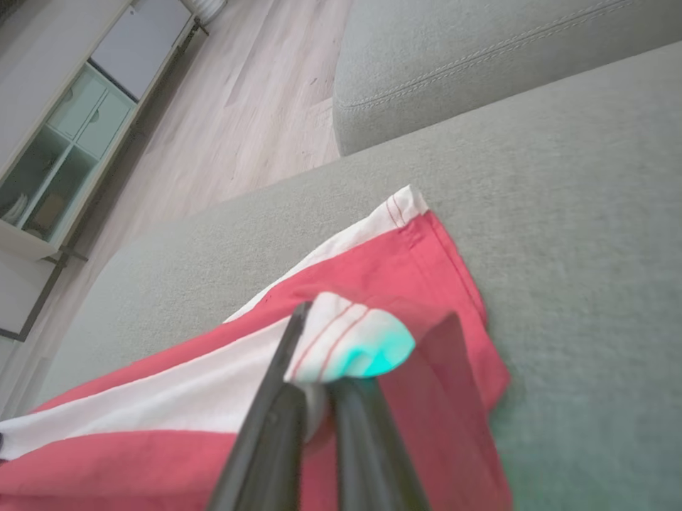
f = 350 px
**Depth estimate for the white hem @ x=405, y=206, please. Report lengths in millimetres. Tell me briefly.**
The white hem @ x=405, y=206 is at a depth of 220 mm.

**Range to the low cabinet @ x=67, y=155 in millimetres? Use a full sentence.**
The low cabinet @ x=67, y=155 lies at roughly 1746 mm from the camera.

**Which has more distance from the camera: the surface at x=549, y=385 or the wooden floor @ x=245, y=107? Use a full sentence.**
Of the two, the wooden floor @ x=245, y=107 and the surface at x=549, y=385, the farther is the wooden floor @ x=245, y=107.

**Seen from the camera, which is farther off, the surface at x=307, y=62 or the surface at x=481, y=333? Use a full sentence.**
Of the pair the surface at x=307, y=62 and the surface at x=481, y=333, the one farther out is the surface at x=307, y=62.

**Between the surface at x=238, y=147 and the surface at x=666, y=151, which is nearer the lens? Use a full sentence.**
Of the surface at x=666, y=151 and the surface at x=238, y=147, the shallower in depth is the surface at x=666, y=151.

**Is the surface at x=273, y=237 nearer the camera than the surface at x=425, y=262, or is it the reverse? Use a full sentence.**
Of the surface at x=273, y=237 and the surface at x=425, y=262, the camera is closer to the surface at x=425, y=262.

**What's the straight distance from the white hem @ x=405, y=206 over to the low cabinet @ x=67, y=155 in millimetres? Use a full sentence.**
The distance separating the white hem @ x=405, y=206 and the low cabinet @ x=67, y=155 is roughly 2179 mm.

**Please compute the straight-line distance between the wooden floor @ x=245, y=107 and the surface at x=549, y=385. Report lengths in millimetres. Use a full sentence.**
The distance of the wooden floor @ x=245, y=107 from the surface at x=549, y=385 is about 1622 mm.

